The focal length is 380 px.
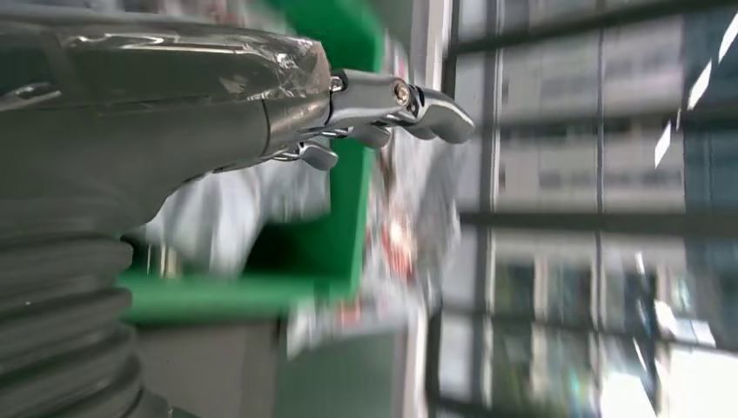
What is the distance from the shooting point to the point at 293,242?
1.294ft

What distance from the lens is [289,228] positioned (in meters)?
0.395
